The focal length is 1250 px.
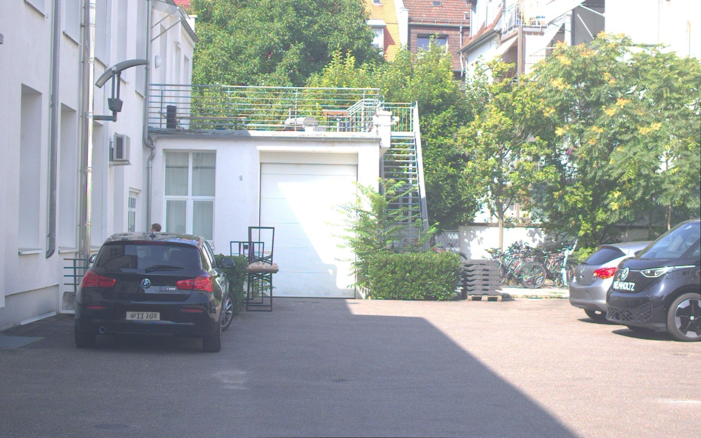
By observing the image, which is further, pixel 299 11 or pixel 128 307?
pixel 299 11

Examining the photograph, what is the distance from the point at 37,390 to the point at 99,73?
38.3ft

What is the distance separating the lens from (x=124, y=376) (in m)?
12.4

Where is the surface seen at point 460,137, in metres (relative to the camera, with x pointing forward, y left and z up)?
(41.90, -3.76, 2.57)

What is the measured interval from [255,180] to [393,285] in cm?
457

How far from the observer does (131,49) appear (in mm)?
27535

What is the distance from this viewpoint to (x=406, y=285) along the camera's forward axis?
28.8m

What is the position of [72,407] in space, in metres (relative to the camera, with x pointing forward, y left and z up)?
(10.04, 2.22, -1.54)

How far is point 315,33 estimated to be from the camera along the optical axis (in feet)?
200

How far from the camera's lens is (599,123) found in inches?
1482

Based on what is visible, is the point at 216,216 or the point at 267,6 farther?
the point at 267,6

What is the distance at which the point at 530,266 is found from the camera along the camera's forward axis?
33211mm

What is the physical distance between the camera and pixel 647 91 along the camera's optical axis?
40.8 meters

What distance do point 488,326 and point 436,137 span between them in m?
21.8

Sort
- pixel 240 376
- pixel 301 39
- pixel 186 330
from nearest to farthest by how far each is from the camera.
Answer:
pixel 240 376
pixel 186 330
pixel 301 39

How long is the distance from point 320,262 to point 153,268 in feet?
55.5

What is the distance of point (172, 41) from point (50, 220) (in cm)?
1717

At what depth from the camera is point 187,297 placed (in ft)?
48.2

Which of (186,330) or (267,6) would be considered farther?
(267,6)

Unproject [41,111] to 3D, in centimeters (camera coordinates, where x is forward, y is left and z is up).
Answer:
(1910, 469, 156)

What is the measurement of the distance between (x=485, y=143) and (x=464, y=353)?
2280 centimetres

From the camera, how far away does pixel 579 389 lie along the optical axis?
40.2ft

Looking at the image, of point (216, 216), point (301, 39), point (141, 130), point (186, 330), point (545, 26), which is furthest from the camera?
point (301, 39)
